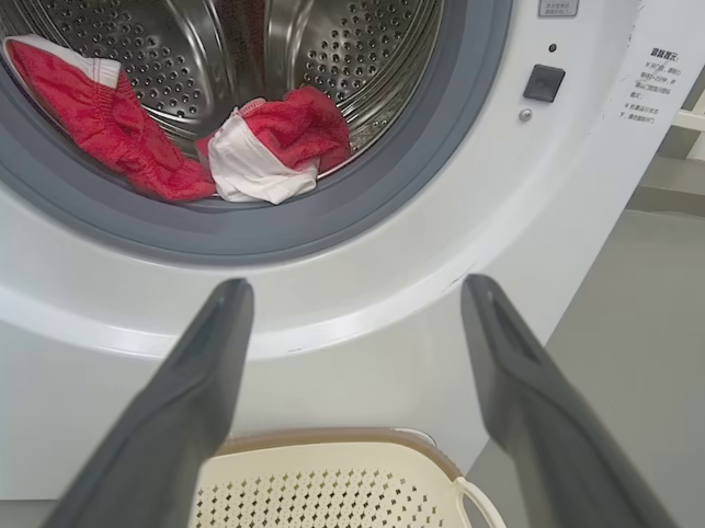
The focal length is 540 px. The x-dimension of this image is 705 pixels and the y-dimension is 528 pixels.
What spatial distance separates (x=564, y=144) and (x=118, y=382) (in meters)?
0.37

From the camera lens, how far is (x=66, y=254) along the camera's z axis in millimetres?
360

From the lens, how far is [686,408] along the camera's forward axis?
813mm

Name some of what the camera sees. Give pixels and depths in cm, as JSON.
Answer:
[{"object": "clothes", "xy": [140, 148], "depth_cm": 39.4}]

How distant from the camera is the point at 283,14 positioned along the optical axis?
1.854ft

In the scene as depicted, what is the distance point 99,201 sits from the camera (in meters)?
0.35

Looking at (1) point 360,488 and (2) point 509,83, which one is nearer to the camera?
(2) point 509,83

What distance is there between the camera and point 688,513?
66.0cm

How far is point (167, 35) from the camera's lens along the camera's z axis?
568 millimetres

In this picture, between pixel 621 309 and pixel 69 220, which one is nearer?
pixel 69 220

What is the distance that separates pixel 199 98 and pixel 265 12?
0.13 m

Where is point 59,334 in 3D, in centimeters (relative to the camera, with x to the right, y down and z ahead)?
(-20.7, 5.0, 38.2)

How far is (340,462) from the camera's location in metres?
0.50

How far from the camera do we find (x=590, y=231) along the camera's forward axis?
401 millimetres

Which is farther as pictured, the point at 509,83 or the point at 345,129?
the point at 345,129

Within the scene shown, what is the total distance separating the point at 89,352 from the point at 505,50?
1.168 ft

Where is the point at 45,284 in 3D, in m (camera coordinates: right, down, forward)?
(-0.214, 0.014, 0.371)

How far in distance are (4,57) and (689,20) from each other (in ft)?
1.43
